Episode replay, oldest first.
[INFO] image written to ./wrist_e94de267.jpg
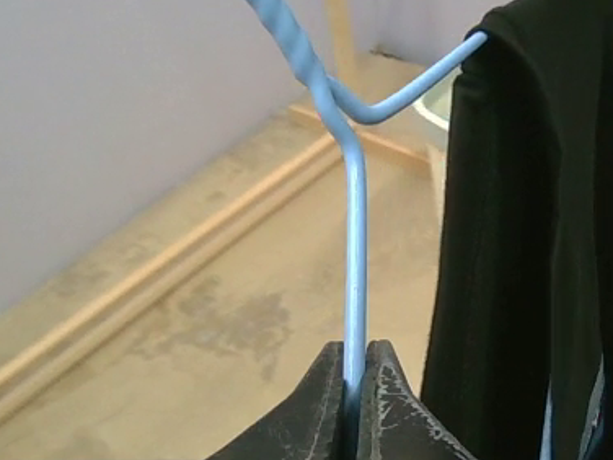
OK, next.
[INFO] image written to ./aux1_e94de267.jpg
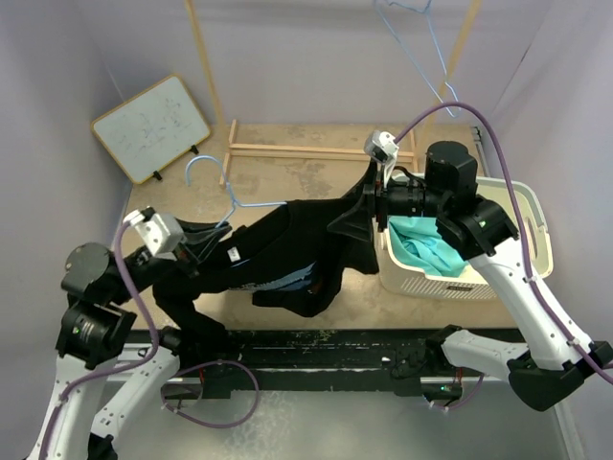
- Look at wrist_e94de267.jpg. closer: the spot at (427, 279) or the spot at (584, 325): The spot at (584, 325)
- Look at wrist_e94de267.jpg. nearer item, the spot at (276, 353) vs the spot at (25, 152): The spot at (276, 353)
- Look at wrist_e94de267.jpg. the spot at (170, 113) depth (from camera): 864 millimeters
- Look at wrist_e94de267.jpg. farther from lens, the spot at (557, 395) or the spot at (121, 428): The spot at (121, 428)
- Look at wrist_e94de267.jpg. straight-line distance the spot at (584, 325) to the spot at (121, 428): 520 millimeters
